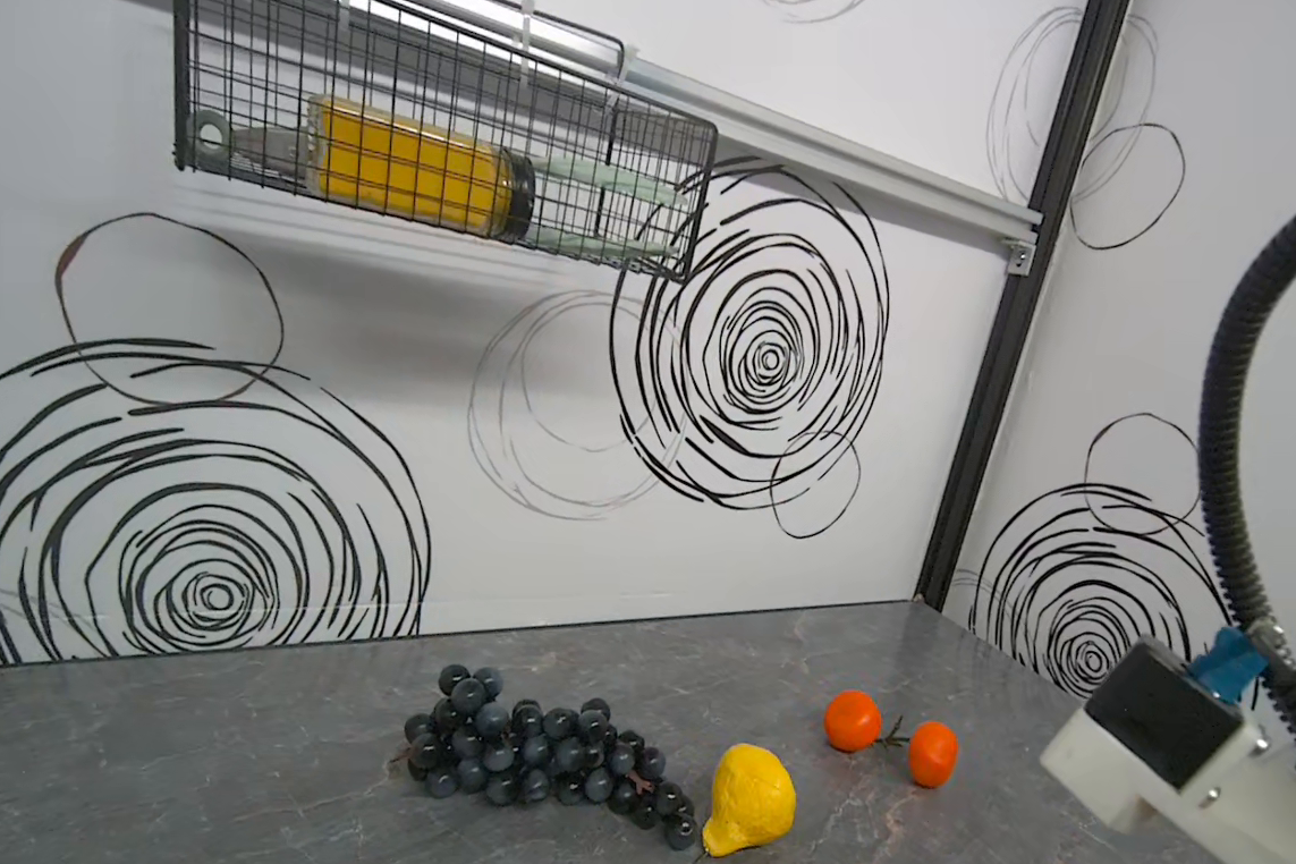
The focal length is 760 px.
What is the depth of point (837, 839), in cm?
48.9
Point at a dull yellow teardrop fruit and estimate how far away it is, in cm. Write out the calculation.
Position in the image: (755, 794)
Edges: (712, 796), (793, 812)
Size in the image = √((793 - 712)² + (812 - 796)²) = 83 px
Physical size ≈ 4.9 cm
Depth = focal length × physical size / size in the image = 760 × 4.9 / 83 = 44.9 cm
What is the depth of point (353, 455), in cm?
59.0
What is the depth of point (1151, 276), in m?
0.772
